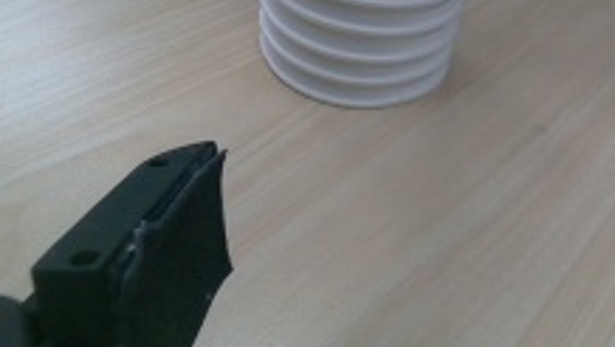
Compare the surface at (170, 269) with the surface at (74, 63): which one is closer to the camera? the surface at (170, 269)
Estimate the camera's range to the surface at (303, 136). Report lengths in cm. 23.9 cm
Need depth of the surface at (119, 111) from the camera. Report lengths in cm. 24.3 cm
